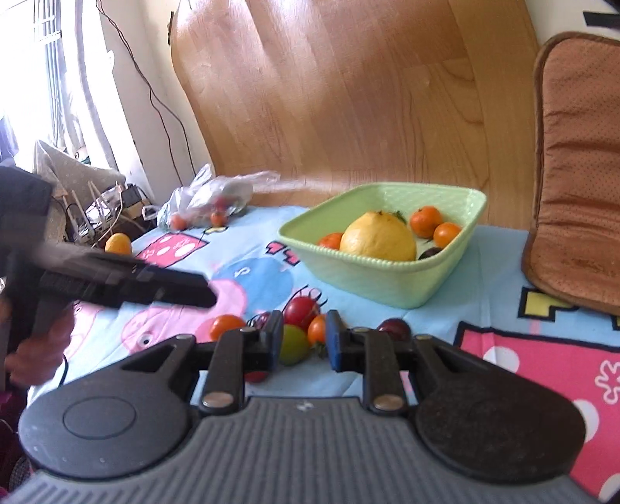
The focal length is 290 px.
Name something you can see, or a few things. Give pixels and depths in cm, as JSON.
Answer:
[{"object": "green bowl", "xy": [388, 279], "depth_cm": 19.5}]

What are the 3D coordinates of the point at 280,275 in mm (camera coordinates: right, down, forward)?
(-25, 29, 315)

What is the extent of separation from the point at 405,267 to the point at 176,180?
83.9cm

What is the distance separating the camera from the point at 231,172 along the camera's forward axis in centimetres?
71.9

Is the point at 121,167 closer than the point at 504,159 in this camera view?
No

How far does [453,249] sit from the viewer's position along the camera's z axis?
182 mm

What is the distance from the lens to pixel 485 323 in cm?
17.3

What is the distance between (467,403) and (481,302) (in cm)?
17.5

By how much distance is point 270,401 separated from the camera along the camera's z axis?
55 mm

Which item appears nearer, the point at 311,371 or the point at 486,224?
the point at 311,371

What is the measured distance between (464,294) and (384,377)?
0.178 meters

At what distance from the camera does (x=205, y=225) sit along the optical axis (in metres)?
0.557

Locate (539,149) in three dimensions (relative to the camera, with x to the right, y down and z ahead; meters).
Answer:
(0.267, -0.112, 0.231)

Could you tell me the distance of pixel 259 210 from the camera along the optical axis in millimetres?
562

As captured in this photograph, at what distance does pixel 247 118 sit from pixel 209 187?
170 mm

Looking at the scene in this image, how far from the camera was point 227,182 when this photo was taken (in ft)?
1.768

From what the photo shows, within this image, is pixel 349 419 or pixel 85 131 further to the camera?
pixel 85 131

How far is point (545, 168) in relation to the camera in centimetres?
23.3
